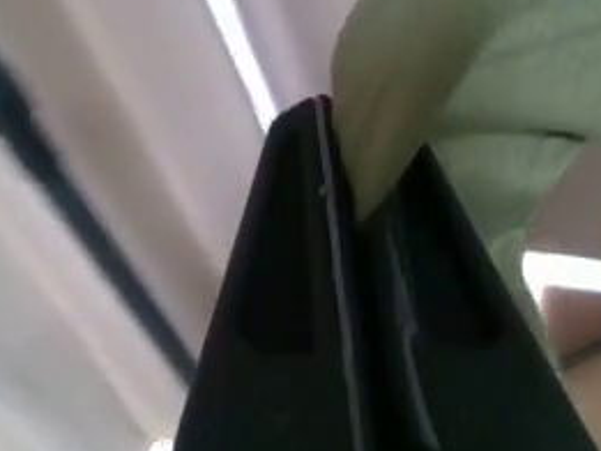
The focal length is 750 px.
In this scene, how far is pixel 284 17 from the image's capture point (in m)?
0.599

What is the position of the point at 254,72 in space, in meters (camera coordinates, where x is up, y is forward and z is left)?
(0.136, 0.650, 0.040)

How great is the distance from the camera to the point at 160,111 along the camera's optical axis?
27.84 inches

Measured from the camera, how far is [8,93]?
16.23 inches

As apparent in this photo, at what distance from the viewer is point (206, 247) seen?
0.884 meters

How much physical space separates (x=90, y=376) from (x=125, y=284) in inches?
17.23

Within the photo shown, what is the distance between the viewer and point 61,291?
0.831 meters

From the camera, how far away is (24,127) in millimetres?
429

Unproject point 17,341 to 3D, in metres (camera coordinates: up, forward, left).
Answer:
(-0.126, 0.824, 0.309)

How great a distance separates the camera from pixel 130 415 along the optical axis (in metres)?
1.036

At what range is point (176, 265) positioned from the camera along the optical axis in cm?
86.8

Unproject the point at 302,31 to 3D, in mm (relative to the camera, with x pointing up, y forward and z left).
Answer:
(168, 631, -2)

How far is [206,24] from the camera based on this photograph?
605 mm
